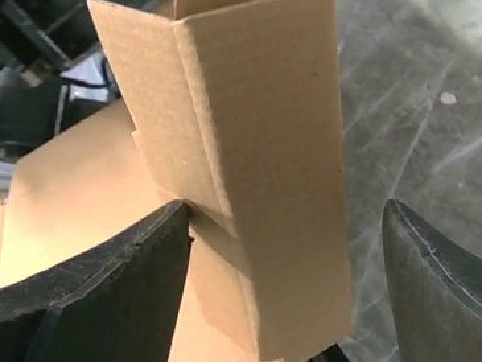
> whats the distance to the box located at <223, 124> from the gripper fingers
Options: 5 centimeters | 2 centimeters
5 centimeters
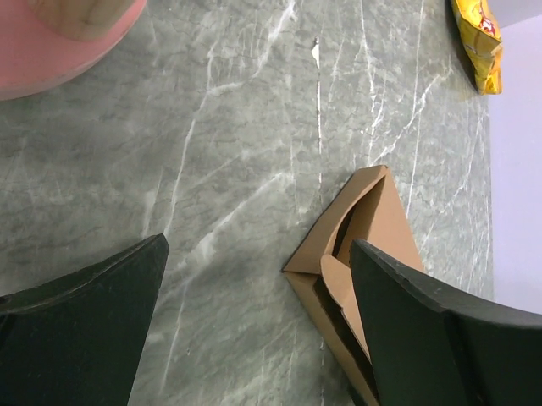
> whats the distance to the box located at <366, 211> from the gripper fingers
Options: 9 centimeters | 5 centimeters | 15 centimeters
15 centimeters
